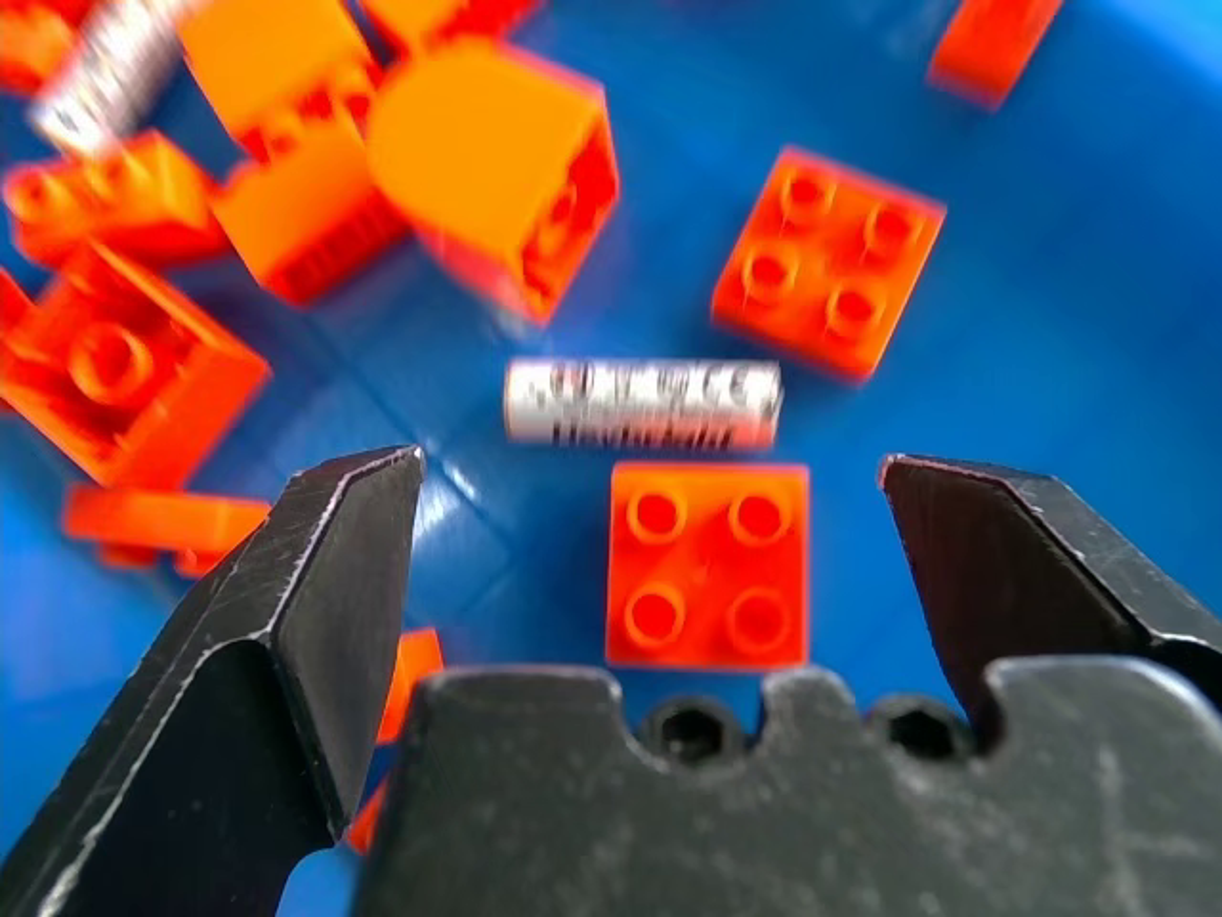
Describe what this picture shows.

A dark, scuffed two-fingered gripper is open above a blue surface scattered with red and orange toy bricks and a couple of silvery battery-like cylinders.

Not the length, the width: how wide is the orange brick at <711, 562>?

3.1 cm.

What is the depth value of the orange brick at <711, 562>?

11.7 cm.

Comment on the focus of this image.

The image is somewhat blurry, especially toward the upper left and the edges.

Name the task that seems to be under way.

Picking up a toy brick

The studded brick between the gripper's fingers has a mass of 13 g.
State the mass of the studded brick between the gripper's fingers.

The brick's mass is 13 g.

